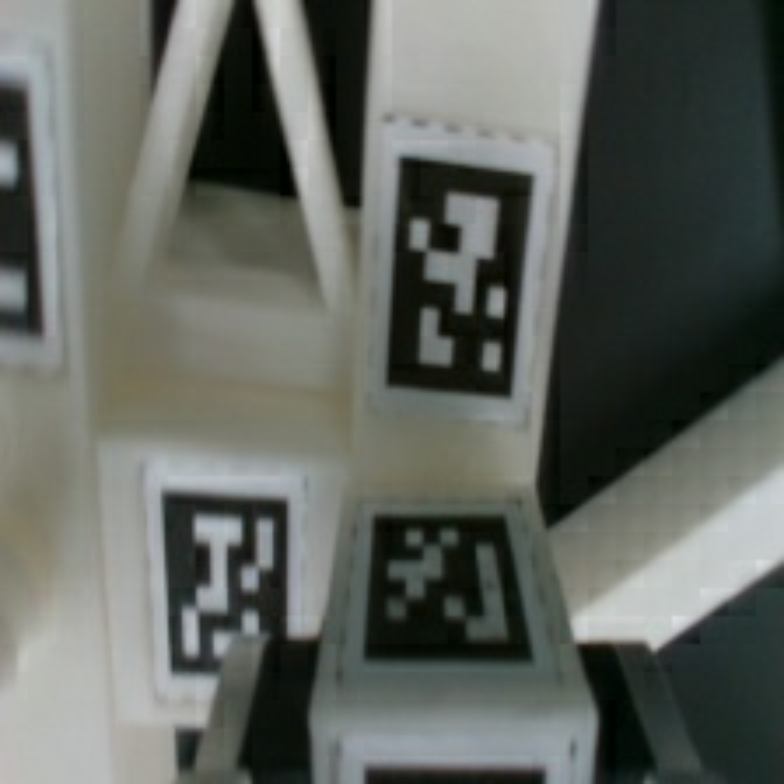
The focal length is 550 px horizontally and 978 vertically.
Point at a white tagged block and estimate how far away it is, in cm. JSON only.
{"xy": [446, 649], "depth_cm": 6.4}
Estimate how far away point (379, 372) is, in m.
0.09
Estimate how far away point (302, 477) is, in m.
0.09
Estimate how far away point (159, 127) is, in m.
0.09
